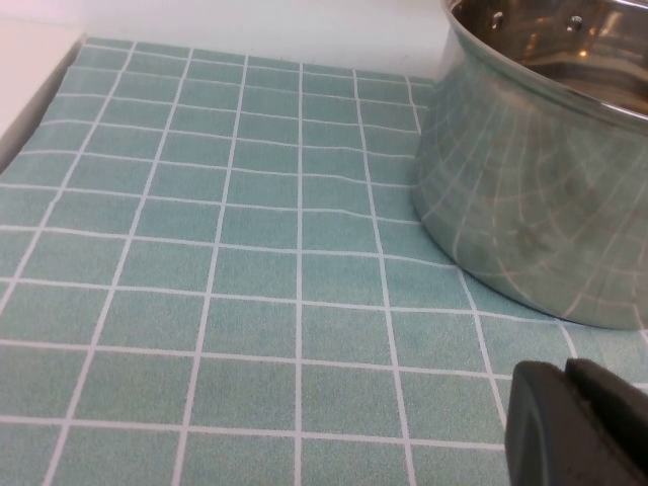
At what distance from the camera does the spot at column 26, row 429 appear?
26.1 cm

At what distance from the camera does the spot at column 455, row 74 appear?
33.9 cm

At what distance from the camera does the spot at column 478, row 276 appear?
36.5 cm

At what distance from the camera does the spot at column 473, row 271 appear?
36.5 cm

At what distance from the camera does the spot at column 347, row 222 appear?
40.3 cm

